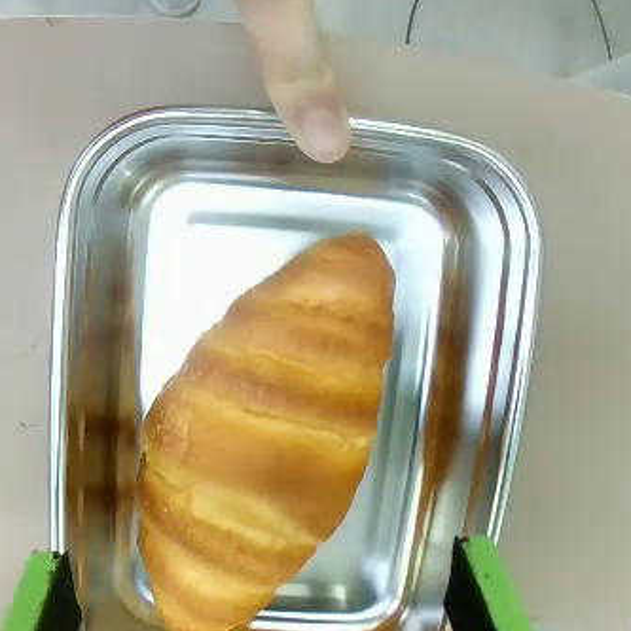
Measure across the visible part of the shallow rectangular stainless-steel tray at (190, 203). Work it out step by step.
Actual size ≈ 12.4 cm
Edges: (53, 408), (514, 442)
Size in the image = √((514 − 53)² + (442 − 408)²) = 462 px
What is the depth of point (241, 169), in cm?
20.6
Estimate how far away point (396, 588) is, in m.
0.242
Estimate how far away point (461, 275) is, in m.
0.210
